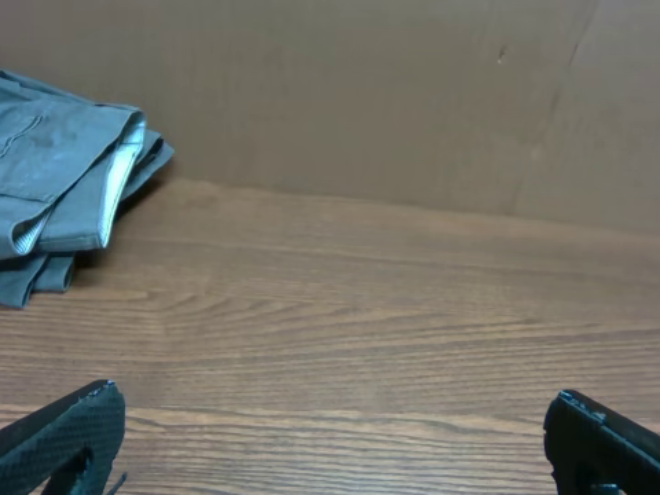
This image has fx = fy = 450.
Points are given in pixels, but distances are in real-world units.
Query: distance between pixel (x=457, y=351) and pixel (x=259, y=160)? Round it.
Result: Around 36 cm, point to point.
Query: What is the distance between the camera and pixel (x=613, y=450)? Round it.
Result: Depth: 7 cm.
Query: Estimate the camera's range to pixel (x=457, y=351). Round it.
Result: Pixel (x=457, y=351) sits about 37 cm away.
Query: What's the distance to pixel (x=473, y=62) from the camera position? Round it.
Result: 55 cm, roughly.
